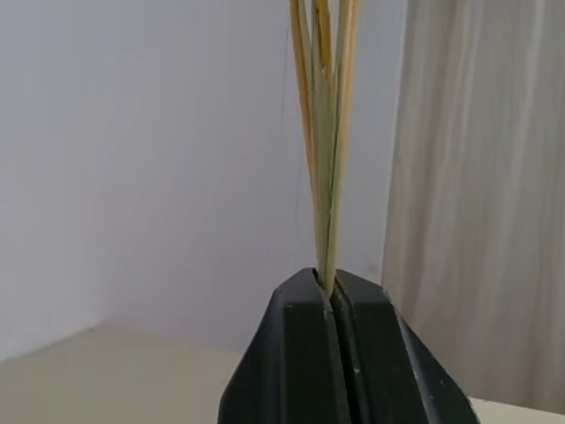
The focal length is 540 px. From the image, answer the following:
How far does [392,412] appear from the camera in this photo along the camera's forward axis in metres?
0.060

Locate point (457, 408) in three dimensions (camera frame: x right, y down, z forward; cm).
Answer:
(2.1, 2.3, 6.2)

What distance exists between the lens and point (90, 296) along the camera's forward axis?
76.9 centimetres

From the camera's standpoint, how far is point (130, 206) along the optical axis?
806mm

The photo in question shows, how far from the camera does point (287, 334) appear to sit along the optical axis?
70 mm

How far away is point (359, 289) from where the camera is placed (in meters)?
0.079

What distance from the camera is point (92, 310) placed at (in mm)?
773

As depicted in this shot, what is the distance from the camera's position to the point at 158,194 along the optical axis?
33.41 inches

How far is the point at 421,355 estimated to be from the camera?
68 mm

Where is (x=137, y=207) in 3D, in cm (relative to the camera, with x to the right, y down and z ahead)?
(-22.2, -0.5, 81.8)

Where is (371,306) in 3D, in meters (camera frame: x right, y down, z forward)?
(0.013, 0.013, 0.075)

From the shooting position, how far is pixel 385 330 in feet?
0.231
